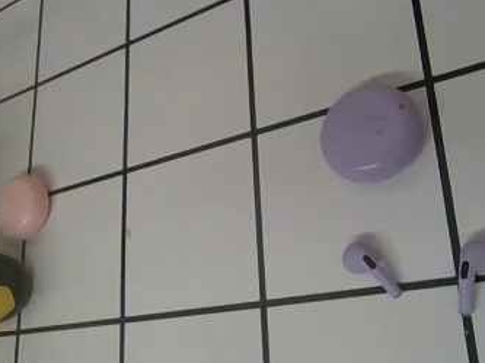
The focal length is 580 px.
**Is the round lavender charging case small enough across to fit a 7.3 cm opening?
1) No
2) Yes**
2

**Distance of the round lavender charging case from the lens?
1) 27 cm
2) 13 cm
3) 56 cm**
1

